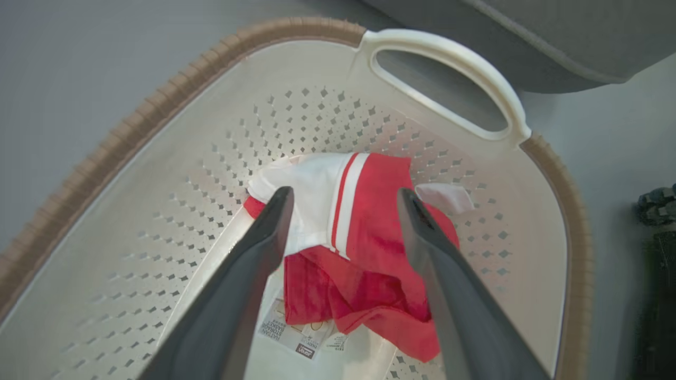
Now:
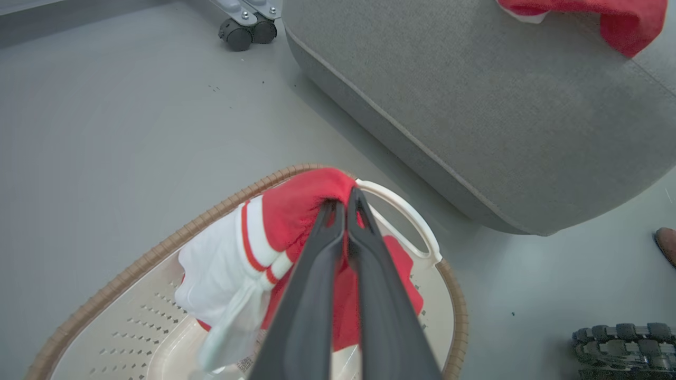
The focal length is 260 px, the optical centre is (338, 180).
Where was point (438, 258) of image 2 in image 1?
[526, 133]
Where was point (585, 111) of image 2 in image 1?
out of view
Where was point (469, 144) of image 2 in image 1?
out of view
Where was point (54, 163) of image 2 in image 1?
out of view
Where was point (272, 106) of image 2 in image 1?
out of view
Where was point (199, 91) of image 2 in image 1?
out of view
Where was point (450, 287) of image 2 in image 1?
[550, 172]
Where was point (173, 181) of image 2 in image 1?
[105, 133]
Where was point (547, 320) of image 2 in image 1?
[609, 189]
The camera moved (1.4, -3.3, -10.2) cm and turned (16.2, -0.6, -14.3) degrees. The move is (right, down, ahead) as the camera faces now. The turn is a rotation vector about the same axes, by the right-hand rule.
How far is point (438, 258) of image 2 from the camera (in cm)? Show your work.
Same point in image 1: (526, 133)
Lens distortion: small
Without the rotation = (526, 133) rotated by (-16.2, 0.6, 14.3) degrees = (530, 256)
Disparity in x = 530 - 438 = 92 px
Pixels from centre = 530 - 338 = 192 px
Depth = (focal length * move right - pixels from centre * move ahead) / disparity = (260 * 1.4 - 192 * (-10.2)) / 92 = (364 - (-1958.4)) / 92 = 2322.4 / 92 = 25.2 cm
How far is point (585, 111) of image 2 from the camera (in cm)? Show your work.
Same point in image 1: out of view, so can't triangulate
Depth: about 24.6 cm
